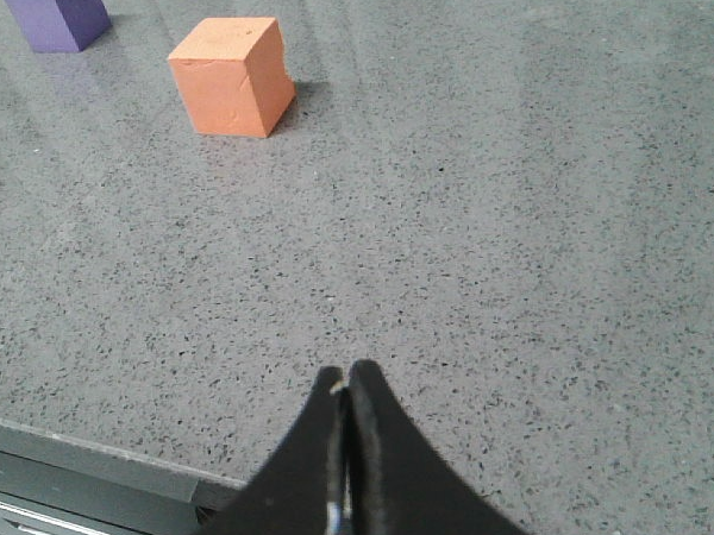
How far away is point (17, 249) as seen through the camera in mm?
373

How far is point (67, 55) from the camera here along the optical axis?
571 millimetres

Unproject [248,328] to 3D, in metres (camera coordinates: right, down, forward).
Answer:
(-0.056, 0.032, 0.304)

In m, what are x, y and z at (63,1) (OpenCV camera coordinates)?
(-0.278, -0.252, 0.548)

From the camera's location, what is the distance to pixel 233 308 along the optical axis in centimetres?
31.5

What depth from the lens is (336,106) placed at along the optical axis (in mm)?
441

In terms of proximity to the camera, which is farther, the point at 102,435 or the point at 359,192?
the point at 359,192

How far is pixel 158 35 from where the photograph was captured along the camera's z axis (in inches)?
22.69

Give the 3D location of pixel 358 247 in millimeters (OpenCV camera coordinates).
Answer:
(1, -11, 334)

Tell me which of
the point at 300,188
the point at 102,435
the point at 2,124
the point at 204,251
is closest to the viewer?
the point at 102,435

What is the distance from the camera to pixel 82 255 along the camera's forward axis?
1.185 feet

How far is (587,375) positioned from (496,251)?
0.275 feet

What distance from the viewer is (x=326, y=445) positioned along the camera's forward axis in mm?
83

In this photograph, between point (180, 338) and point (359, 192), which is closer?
point (180, 338)

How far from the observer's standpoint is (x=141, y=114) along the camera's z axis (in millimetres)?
472

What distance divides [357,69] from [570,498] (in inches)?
14.21

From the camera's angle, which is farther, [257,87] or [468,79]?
[468,79]

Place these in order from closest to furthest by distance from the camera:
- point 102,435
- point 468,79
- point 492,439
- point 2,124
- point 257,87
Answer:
1. point 492,439
2. point 102,435
3. point 257,87
4. point 468,79
5. point 2,124

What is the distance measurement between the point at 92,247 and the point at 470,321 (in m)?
0.237

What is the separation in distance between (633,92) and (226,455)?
0.348 meters

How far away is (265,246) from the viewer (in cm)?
34.5

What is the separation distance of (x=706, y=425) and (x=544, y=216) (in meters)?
0.133

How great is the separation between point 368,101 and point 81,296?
242mm
